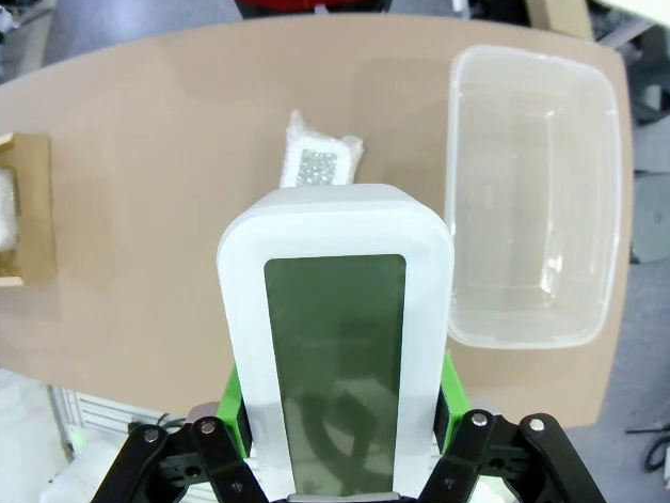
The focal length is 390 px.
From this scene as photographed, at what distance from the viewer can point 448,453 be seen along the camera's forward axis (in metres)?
0.088

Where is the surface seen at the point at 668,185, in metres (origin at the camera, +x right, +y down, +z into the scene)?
(1.027, -0.212, 0.869)

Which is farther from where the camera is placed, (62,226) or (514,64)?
(62,226)

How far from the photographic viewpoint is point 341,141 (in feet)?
1.438

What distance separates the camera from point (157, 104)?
501 mm

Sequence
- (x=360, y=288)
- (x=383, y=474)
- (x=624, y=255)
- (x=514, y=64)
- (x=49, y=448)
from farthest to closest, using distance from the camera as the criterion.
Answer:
(x=49, y=448), (x=624, y=255), (x=514, y=64), (x=383, y=474), (x=360, y=288)

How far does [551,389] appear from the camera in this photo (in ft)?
1.635

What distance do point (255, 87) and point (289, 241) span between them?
0.458 m

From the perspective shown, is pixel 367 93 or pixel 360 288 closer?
pixel 360 288

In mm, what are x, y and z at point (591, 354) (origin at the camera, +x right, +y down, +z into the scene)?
(390, 154, 487)

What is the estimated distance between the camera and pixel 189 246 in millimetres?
522

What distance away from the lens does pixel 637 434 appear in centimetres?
137.7

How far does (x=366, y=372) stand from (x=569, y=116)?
495mm

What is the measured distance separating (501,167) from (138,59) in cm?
55.2

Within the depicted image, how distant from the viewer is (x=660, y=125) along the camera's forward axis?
3.880ft

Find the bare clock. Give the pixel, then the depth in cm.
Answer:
[334, 348], 10.6 cm

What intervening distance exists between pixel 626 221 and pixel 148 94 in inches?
28.82

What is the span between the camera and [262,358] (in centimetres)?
10.7
